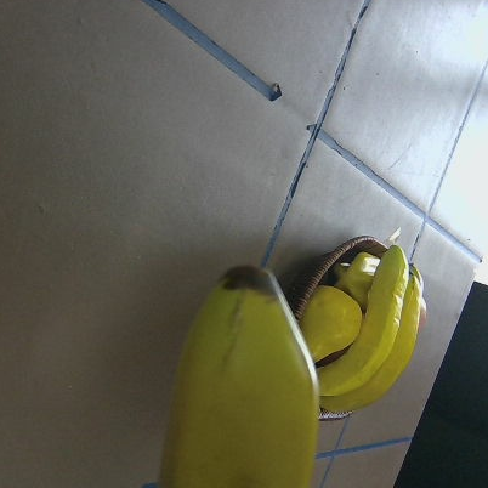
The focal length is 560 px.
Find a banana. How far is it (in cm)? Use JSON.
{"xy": [245, 408], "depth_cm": 11.6}
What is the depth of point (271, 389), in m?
0.118
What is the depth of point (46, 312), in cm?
40.5
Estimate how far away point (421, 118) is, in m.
0.776
